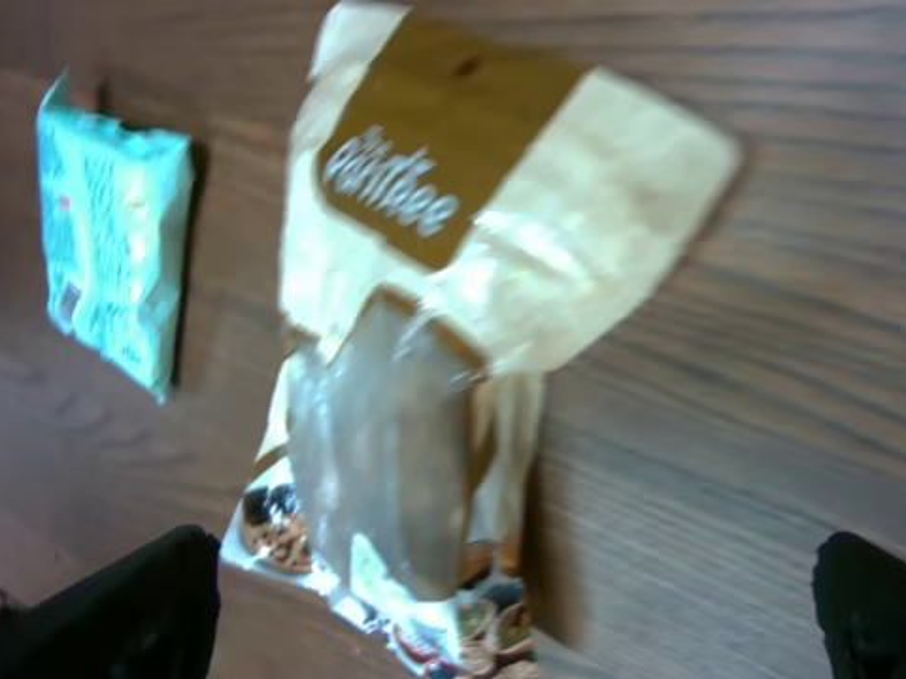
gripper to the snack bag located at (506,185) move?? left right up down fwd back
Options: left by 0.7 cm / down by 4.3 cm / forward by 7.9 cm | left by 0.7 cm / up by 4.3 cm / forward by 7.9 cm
left by 0.7 cm / up by 4.3 cm / forward by 7.9 cm

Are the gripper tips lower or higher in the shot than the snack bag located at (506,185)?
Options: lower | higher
lower

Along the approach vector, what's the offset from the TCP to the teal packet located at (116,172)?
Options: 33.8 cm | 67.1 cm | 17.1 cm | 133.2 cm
17.1 cm

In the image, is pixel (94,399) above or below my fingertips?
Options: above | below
above

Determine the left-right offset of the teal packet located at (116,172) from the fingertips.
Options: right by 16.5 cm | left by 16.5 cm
left by 16.5 cm

